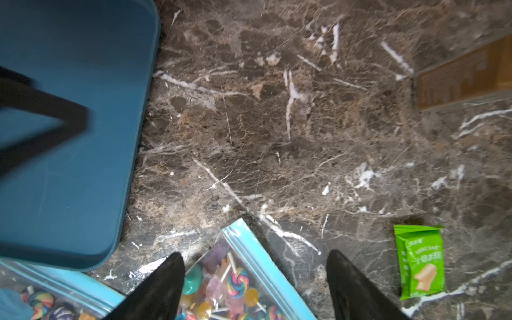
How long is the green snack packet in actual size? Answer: 2.9 inches
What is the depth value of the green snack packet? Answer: 7.5 inches
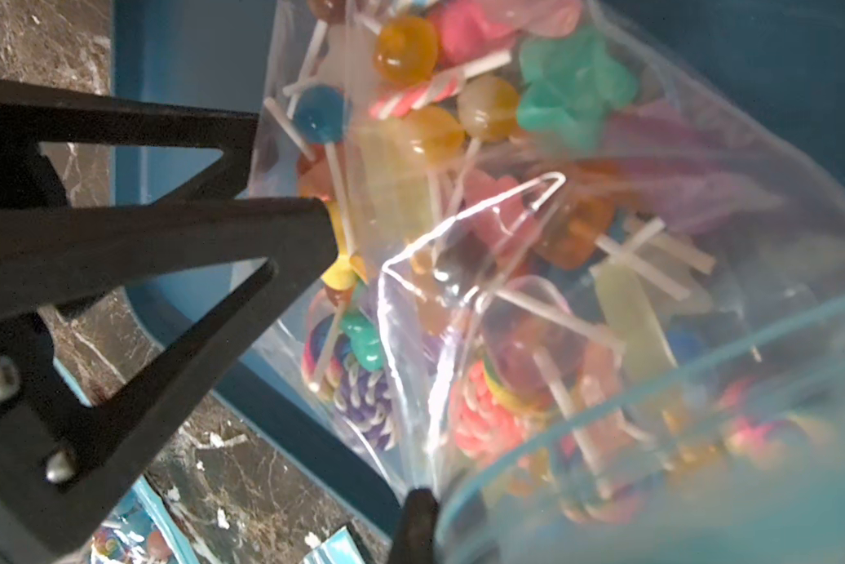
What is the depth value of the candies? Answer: 4.2 inches
